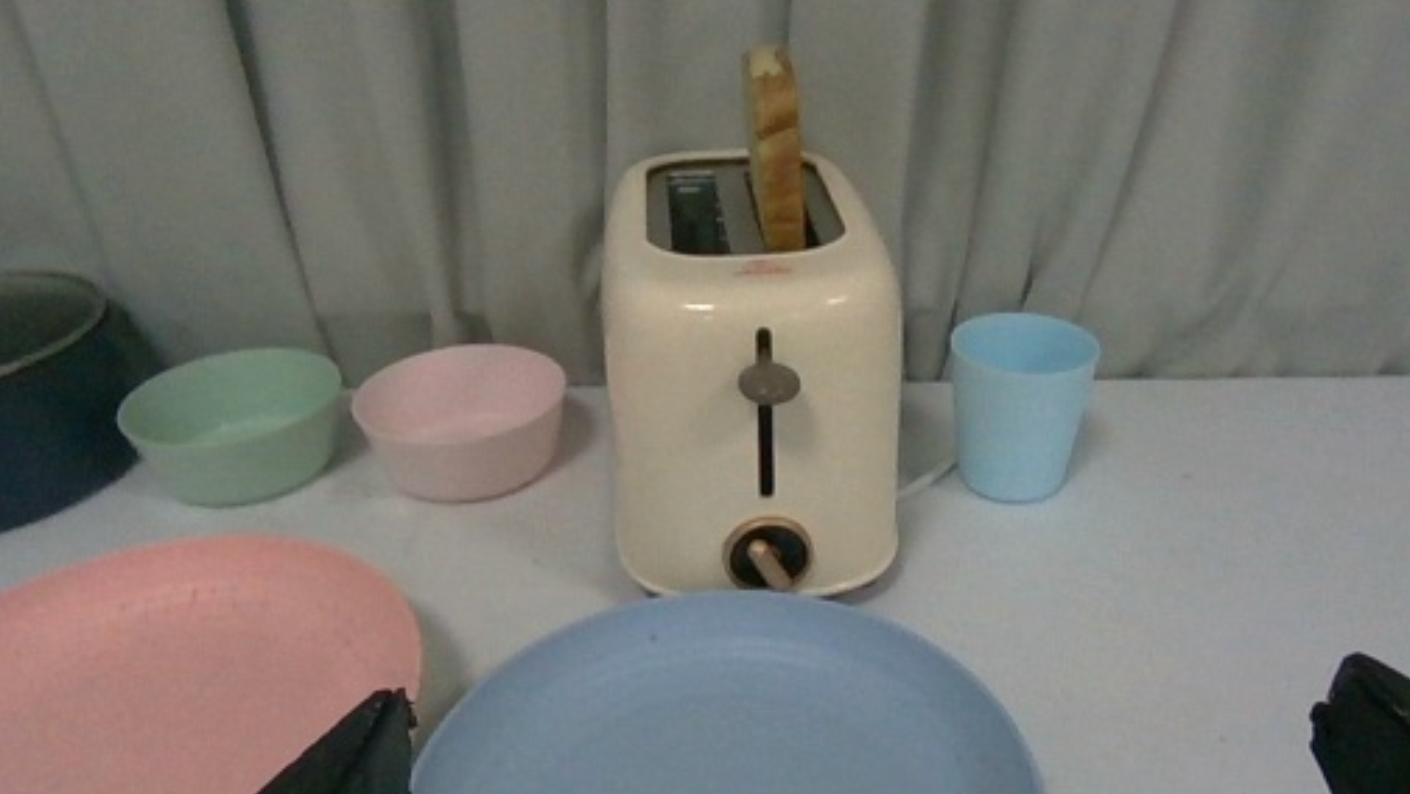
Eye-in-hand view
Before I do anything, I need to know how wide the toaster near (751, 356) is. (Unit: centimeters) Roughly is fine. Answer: 13 cm
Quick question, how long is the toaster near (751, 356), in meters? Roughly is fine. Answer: 0.20 m
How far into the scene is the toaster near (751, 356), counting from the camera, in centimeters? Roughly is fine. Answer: 45 cm
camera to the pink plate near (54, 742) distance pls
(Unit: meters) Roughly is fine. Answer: 0.45 m
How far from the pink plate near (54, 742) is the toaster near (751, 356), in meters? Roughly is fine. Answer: 0.33 m
